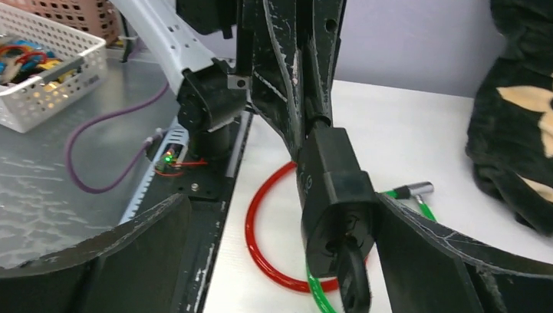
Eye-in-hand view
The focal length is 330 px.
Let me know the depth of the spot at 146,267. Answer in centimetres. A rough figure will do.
About 10 centimetres.
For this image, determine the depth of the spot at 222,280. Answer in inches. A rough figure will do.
The camera is 15 inches from the spot at 222,280.
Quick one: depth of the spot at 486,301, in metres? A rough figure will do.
Somewhere near 0.06 metres.
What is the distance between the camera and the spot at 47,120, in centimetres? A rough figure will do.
It's roughly 57 centimetres from the lens.
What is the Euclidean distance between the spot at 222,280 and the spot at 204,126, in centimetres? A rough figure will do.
My estimate is 20 centimetres.
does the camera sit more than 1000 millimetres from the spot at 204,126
No.
